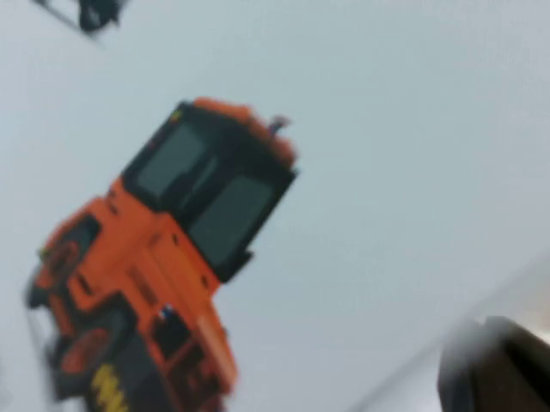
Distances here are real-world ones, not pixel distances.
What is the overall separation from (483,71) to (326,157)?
49mm

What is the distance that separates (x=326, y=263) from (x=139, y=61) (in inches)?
3.54

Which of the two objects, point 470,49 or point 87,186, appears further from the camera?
point 87,186

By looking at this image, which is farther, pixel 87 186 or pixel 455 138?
pixel 87 186

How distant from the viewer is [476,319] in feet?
0.485

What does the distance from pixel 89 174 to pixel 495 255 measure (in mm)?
129

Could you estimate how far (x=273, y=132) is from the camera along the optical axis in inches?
6.41

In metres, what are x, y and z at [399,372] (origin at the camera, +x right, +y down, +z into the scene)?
(0.037, 0.046, 0.153)

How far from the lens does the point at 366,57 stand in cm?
15.6

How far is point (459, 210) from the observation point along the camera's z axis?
15.0 cm

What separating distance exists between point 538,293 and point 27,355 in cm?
16.3

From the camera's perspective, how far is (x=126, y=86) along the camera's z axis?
17.4 centimetres

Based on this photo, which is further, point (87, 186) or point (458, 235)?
point (87, 186)

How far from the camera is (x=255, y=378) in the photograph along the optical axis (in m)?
0.164

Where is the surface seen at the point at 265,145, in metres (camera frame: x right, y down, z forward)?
(-0.002, -0.022, 0.163)

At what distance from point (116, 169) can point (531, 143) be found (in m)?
0.126

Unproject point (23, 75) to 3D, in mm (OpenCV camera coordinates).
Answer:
(-86, -49, 181)

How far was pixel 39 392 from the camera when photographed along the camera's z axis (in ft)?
0.585

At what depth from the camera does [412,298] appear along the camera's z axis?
0.153 metres

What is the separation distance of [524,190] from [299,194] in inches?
2.49

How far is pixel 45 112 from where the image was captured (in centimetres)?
18.0
